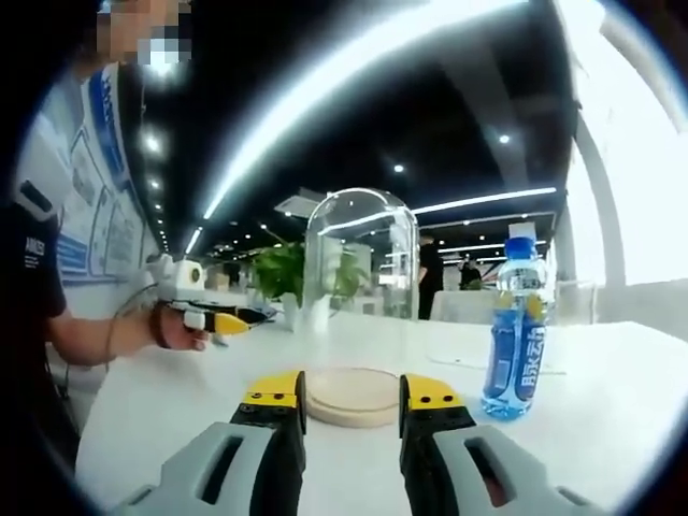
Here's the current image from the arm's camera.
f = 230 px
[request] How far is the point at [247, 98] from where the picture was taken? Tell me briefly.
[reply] In this image, the depth of the point at [247, 98] is roughly 178.2 cm.
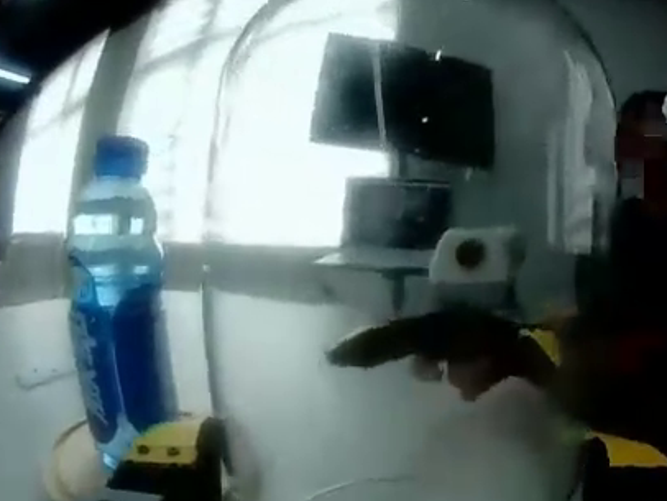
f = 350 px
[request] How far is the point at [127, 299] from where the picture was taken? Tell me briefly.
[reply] In this image, the depth of the point at [127, 299] is roughly 16.9 cm.
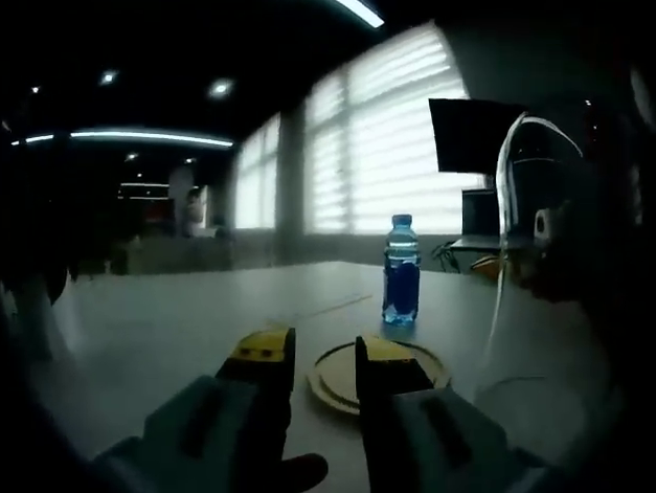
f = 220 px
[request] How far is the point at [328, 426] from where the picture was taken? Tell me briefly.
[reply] In this image, the depth of the point at [328, 426] is roughly 15.4 cm.
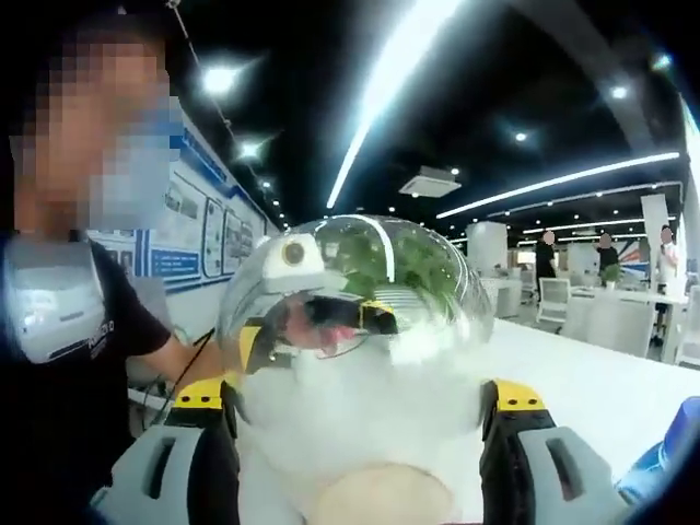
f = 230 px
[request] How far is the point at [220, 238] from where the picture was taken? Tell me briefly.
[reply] In this image, the depth of the point at [220, 238] is roughly 308.9 cm.
